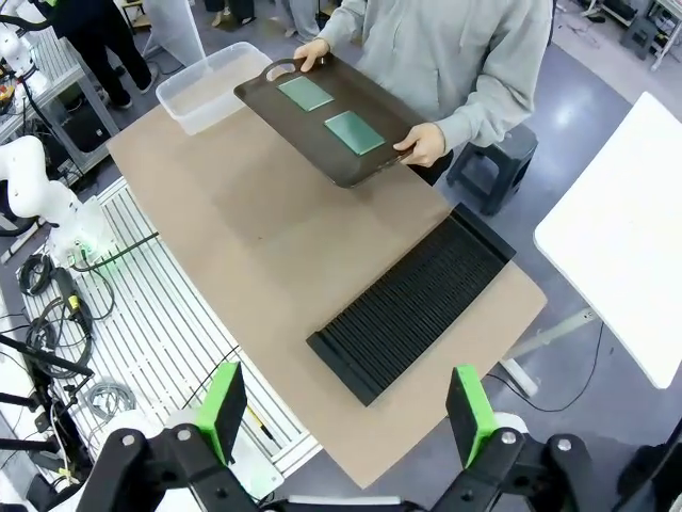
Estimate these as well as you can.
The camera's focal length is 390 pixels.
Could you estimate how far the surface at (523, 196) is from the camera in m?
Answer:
around 1.95 m
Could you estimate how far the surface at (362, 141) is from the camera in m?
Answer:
around 0.76 m
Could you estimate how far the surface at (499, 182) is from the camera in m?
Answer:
around 1.70 m
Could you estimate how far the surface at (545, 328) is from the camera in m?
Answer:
around 1.67 m
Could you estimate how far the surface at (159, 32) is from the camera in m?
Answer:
around 2.21 m
